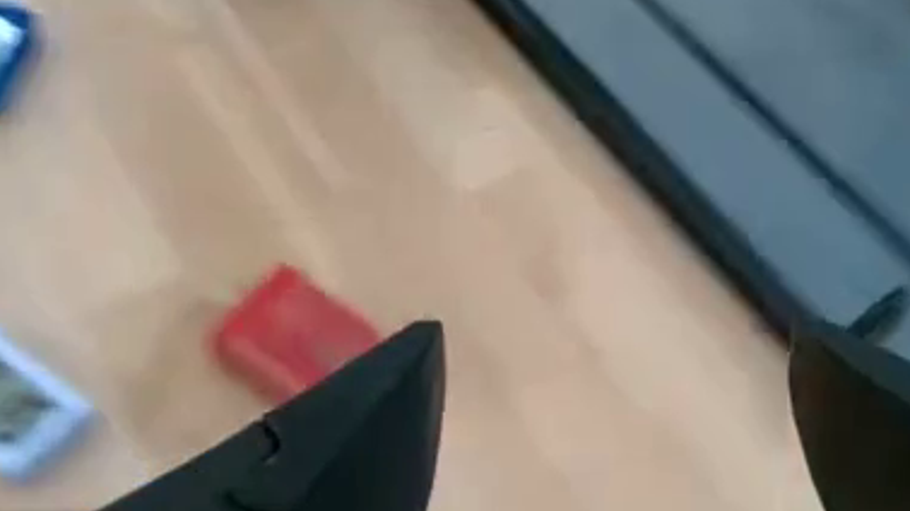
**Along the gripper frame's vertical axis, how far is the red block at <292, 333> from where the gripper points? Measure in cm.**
The up/down offset of the red block at <292, 333> from the tool axis, in the gripper frame, is 10.0 cm down.

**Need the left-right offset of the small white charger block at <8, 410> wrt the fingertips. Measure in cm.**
Compared with the fingertips, the small white charger block at <8, 410> sits off to the side by 21.5 cm to the left.

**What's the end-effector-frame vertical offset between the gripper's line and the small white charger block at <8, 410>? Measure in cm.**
Viewed through the wrist-mounted camera, the small white charger block at <8, 410> is displaced vertically from the gripper's boresight by 11.2 cm down.

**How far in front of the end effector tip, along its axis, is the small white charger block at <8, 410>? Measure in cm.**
The gripper's remaining advance to be level with the small white charger block at <8, 410> is 15.0 cm.

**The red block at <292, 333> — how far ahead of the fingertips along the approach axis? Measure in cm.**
The fingertips would come level with the red block at <292, 333> after a forward move of 18.9 cm.

